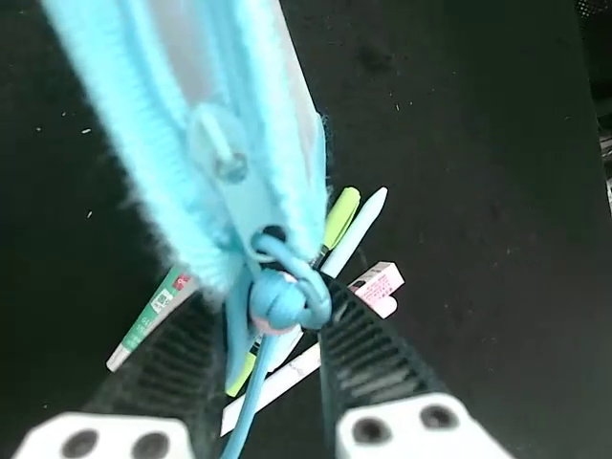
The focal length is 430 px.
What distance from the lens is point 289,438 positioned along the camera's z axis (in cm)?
26.3

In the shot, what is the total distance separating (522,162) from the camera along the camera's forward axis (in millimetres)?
343

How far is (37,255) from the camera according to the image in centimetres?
20.9

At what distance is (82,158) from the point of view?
0.714ft

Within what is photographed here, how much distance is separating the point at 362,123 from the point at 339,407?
226 mm

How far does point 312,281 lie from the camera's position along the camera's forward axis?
0.361 feet

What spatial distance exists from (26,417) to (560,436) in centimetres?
39.1

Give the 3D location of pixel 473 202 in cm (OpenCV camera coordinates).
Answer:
(12.8, -1.6, 32.2)

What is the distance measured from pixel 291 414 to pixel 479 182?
0.211m

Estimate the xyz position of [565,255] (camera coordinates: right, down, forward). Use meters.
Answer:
(0.221, 0.027, 0.363)

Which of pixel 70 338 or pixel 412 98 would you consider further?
pixel 412 98

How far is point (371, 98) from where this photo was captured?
286 mm

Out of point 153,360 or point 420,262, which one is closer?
point 153,360

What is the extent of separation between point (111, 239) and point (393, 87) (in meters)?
0.201

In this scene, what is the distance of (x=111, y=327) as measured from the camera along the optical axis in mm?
222

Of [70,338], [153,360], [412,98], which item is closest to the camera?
[153,360]

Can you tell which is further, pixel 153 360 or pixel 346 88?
pixel 346 88

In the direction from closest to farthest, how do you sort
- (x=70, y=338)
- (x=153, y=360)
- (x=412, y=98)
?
(x=153, y=360), (x=70, y=338), (x=412, y=98)

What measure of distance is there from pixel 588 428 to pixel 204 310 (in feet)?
1.358

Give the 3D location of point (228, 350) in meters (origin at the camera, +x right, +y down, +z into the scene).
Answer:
(-0.018, 0.032, 0.108)

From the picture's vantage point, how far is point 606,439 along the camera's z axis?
0.387 meters

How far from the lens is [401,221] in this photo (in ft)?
0.971

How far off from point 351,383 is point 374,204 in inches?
8.09
